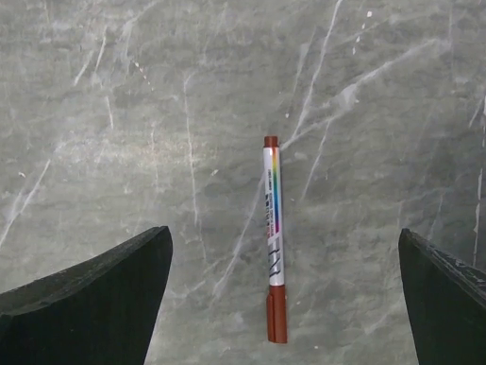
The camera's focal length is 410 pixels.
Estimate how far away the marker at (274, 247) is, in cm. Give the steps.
Real span ≈ 14.2 cm
Edges: (272, 135), (277, 342)
Span in pixels = √((277 - 272)² + (342 - 135)²) = 207 px
Depth = focal length · real span / span in pixels = 410 · 14.2 / 207 = 28.1 cm
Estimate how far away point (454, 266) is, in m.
0.104
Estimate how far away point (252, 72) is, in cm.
27.5
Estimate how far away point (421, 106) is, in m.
0.303
